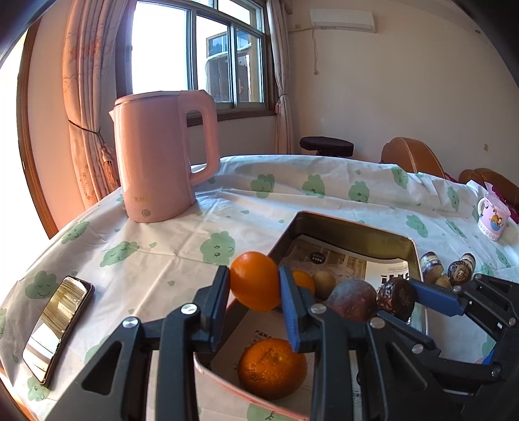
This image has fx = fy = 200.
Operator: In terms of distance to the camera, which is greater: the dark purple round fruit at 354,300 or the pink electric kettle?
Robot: The pink electric kettle
